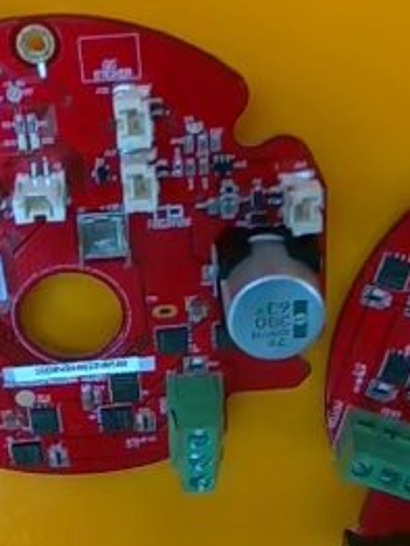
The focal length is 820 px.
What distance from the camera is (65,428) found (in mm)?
163

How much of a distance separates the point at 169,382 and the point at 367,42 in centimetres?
7.1

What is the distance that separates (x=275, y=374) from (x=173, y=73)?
63mm

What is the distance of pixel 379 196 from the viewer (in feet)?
0.50

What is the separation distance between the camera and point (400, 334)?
0.16 metres

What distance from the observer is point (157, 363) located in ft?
0.52

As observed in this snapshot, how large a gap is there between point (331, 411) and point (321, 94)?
0.207 ft

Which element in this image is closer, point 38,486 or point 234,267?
point 234,267

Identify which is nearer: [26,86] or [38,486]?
[26,86]

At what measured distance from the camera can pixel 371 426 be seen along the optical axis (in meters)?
0.16

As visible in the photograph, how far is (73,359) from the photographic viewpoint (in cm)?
15.6

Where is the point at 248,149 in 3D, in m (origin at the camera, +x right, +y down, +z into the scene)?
(0.007, -0.021, 0.136)

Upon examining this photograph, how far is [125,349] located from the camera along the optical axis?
156mm

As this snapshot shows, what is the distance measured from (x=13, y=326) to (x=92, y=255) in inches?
0.84

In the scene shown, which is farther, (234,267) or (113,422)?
(113,422)

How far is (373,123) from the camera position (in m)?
0.15

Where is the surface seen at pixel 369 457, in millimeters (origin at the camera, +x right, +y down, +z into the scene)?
(30, 33, 155)

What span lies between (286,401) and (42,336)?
0.163ft

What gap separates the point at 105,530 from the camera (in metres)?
0.17

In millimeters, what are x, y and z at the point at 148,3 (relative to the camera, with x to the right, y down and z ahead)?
(-10, -46, 135)

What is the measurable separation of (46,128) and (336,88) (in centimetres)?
5.1
